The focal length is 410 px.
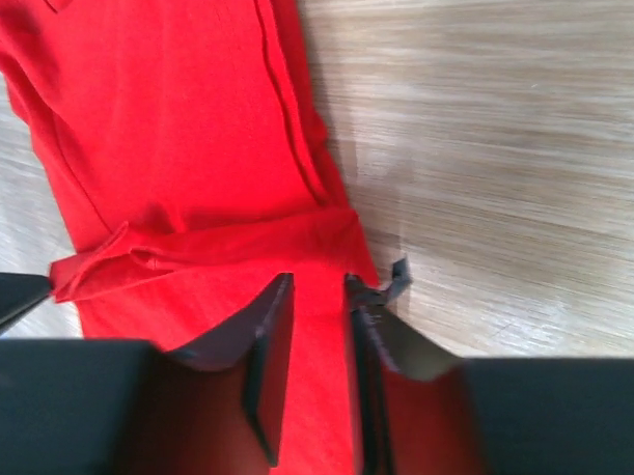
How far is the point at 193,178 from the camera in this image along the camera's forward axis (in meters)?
0.191

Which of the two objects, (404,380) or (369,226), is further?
(369,226)

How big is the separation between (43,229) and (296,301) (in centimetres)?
30.0

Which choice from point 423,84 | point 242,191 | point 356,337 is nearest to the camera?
point 356,337

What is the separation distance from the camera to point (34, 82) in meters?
0.242

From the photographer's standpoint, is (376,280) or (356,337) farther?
(376,280)

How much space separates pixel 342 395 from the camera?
0.611 feet

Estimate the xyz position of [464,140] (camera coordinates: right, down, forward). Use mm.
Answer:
(49, -32, 132)

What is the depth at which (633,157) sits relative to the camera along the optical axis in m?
0.108

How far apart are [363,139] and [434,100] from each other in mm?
30

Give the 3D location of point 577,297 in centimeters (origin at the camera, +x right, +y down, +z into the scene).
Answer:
(8.4, 1.9, 12.9)

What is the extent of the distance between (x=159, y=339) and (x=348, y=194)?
171mm

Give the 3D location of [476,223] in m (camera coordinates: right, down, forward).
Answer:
(0.055, -0.005, 0.140)

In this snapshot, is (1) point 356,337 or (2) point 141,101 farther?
(2) point 141,101

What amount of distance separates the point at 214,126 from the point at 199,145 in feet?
0.043

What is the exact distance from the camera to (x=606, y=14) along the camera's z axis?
10.1cm

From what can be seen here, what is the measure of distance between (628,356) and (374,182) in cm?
10.2

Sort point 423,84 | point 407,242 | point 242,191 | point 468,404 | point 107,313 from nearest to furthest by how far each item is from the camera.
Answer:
point 468,404 < point 423,84 < point 407,242 < point 242,191 < point 107,313

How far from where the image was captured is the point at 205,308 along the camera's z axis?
0.732ft

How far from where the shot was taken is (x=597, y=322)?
0.128m

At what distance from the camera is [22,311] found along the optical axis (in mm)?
272

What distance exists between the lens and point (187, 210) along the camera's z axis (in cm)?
20.2

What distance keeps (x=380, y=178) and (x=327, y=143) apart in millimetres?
26
